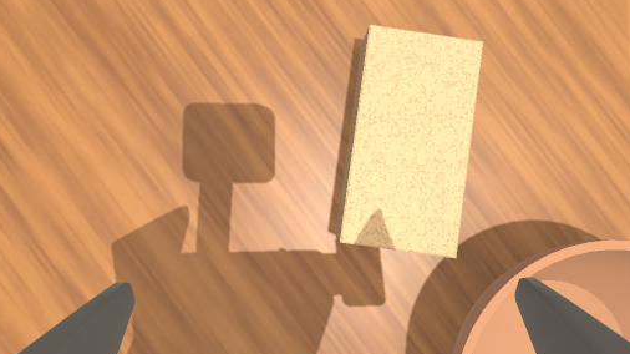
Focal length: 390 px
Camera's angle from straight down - 2°
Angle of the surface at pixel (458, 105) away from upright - 90°
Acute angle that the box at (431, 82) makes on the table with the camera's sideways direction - 82°
